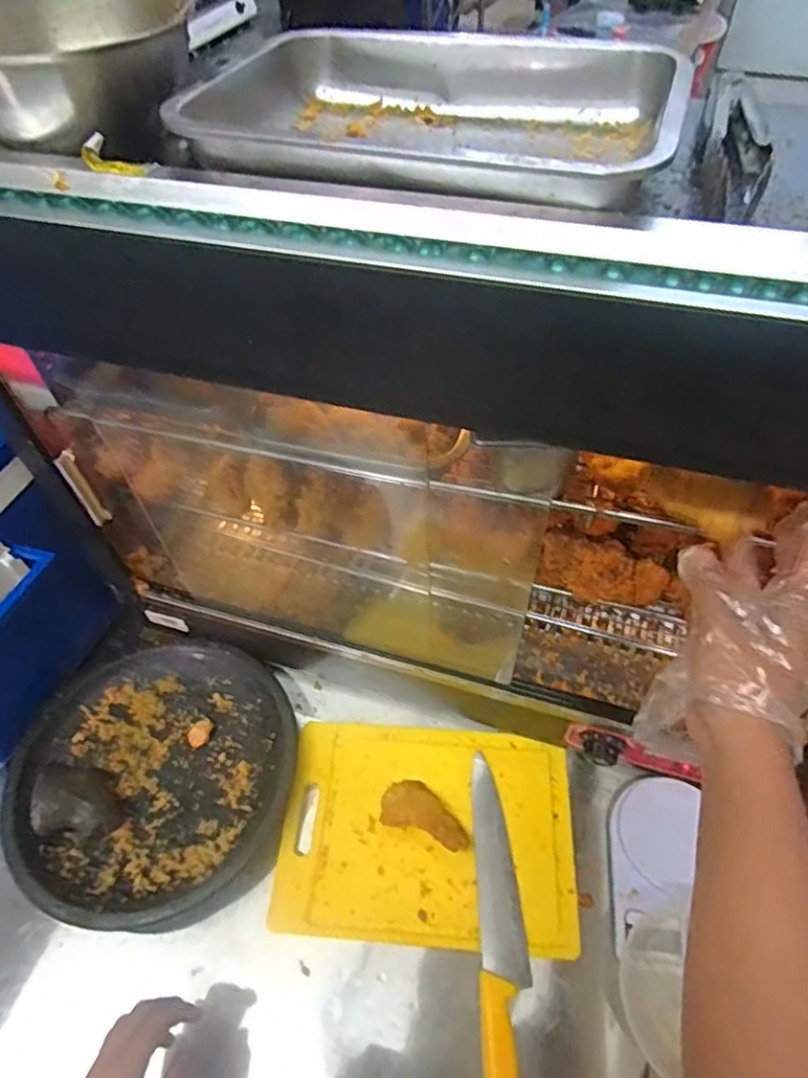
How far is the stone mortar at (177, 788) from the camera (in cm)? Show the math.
Opposite edges: (1, 788), (292, 786)
Real size ~ 36.0 cm
Size in the image = sqrt((292 - 1)**2 + (788 - 786)**2) = 291 px
Focal length ~ 630 px
Distance from the camera = focal length * real size / size in the image = 630 * 36.0 / 291 = 77.9 cm
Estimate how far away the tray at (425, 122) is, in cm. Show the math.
Opposite edges: (168, 99), (682, 129)
Real size ~ 35.4 cm
Size in the image = sqrt((682 - 168)**2 + (129 - 99)**2) = 515 px
Distance from the camera = focal length * real size / size in the image = 630 * 35.4 / 515 = 43.3 cm
